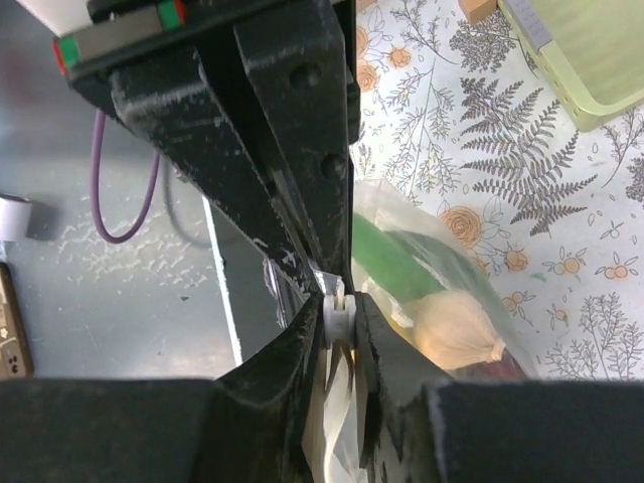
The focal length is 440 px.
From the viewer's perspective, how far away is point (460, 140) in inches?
15.48

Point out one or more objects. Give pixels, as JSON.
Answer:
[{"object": "white garlic bulb", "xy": [457, 326]}]

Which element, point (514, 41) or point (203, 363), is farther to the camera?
point (203, 363)

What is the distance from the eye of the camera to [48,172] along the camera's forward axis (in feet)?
1.945

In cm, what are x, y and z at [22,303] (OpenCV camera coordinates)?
(-40.6, 8.4, 60.4)

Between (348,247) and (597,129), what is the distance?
1.030 ft

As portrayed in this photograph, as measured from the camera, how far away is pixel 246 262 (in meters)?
0.470

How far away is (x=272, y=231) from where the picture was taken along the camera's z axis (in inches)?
5.45

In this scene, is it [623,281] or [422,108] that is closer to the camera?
[623,281]

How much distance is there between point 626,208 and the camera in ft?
1.119

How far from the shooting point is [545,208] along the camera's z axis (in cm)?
36.4

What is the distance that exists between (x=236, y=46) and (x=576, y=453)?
100 millimetres

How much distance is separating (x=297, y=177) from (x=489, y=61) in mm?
336

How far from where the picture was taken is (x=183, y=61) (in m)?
0.097

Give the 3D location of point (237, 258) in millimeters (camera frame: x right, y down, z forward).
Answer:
(-90, 18, 474)

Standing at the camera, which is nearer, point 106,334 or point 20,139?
point 106,334

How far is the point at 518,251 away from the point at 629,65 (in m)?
0.174

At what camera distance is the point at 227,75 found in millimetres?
108
